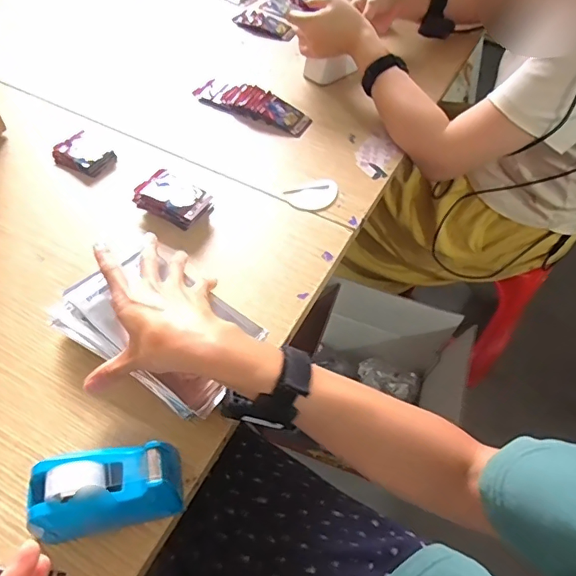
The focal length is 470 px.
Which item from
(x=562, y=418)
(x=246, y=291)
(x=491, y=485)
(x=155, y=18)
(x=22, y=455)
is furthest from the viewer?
(x=562, y=418)

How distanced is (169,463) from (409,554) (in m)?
0.300

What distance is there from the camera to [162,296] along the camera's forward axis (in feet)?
1.347

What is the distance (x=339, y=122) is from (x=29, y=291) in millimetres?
496

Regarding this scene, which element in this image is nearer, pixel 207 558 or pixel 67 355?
pixel 67 355

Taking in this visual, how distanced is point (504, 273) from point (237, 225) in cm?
65.2

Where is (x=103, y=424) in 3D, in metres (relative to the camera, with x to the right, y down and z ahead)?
(-0.169, 0.125, 0.432)

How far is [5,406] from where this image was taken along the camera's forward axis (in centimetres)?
43.6

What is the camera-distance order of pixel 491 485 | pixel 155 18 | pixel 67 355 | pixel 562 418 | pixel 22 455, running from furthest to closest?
pixel 562 418, pixel 155 18, pixel 67 355, pixel 22 455, pixel 491 485

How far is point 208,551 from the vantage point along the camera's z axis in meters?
0.533

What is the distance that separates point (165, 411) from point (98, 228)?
25.3cm

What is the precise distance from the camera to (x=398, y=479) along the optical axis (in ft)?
1.265

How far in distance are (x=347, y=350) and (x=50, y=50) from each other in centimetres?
94.7

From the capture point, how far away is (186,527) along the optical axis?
1.785 feet

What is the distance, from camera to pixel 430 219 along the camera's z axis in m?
0.930

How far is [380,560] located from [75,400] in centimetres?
35.7

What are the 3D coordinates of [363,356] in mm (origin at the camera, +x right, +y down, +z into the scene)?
(202, 184, 1267)

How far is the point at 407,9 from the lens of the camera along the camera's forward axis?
0.883 metres

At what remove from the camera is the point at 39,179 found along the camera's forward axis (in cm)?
60.5

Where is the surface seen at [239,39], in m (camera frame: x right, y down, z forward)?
(-0.088, -0.452, 0.858)

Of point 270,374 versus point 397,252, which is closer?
point 270,374

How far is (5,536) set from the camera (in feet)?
1.233
